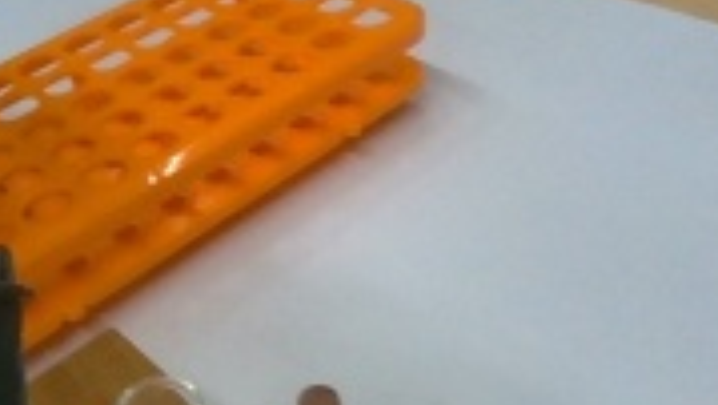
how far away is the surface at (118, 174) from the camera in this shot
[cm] 31.2 cm.
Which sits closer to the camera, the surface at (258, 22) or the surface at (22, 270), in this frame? The surface at (22, 270).
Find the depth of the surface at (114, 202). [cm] 29.6 cm.
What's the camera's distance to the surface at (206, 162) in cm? 31.7 cm.
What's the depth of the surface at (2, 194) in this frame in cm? 30.6 cm.
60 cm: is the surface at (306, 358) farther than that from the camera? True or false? False.
